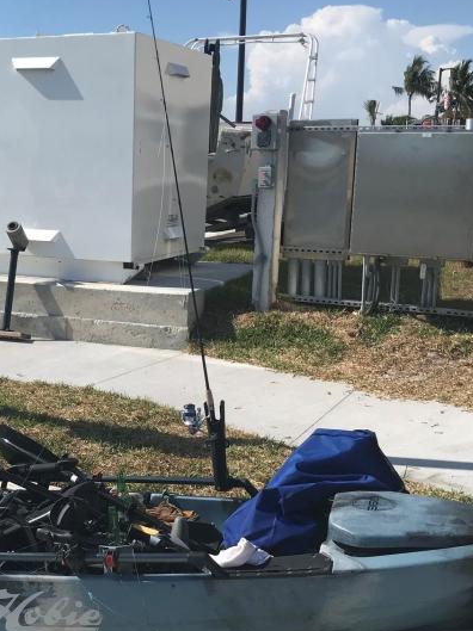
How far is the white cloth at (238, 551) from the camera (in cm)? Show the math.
Edges: (211, 557), (271, 557)
Actual span: about 23.9 cm
Apparent span = 271 - 211 = 60 px
Focal length: about 920 px
Distance = focal length * actual span / apparent span = 920 * 23.9 / 60 = 366.5 cm
